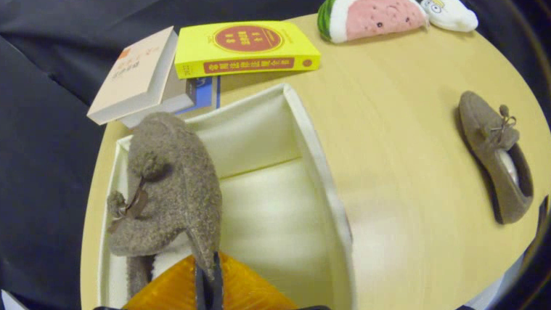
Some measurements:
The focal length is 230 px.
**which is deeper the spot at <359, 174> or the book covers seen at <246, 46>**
The book covers seen at <246, 46>

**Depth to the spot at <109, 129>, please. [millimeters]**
483mm

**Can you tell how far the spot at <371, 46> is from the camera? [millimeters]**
444mm

